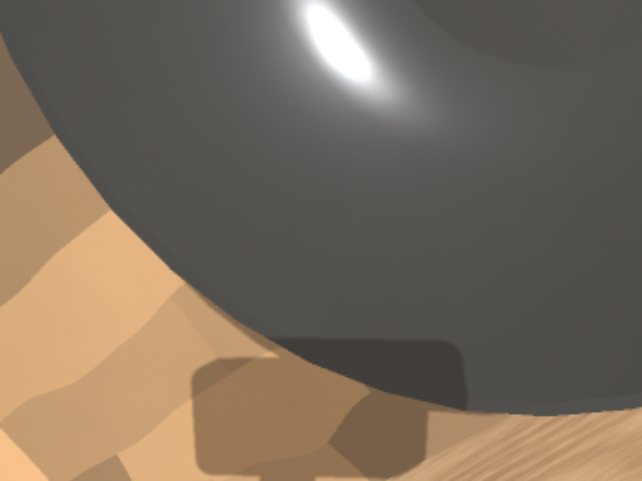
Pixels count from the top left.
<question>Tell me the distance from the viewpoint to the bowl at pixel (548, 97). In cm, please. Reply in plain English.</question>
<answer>Depth: 21.6 centimetres.</answer>
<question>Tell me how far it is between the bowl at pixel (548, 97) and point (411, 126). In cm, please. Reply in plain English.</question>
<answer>Somewhere around 3.2 centimetres.</answer>
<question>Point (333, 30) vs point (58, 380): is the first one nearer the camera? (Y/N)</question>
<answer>Y</answer>
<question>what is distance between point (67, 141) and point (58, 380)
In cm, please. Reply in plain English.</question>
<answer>13.4 centimetres or so.</answer>
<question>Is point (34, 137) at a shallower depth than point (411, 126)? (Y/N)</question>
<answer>N</answer>
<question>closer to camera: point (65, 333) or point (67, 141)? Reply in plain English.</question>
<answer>Point (67, 141) is closest.</answer>
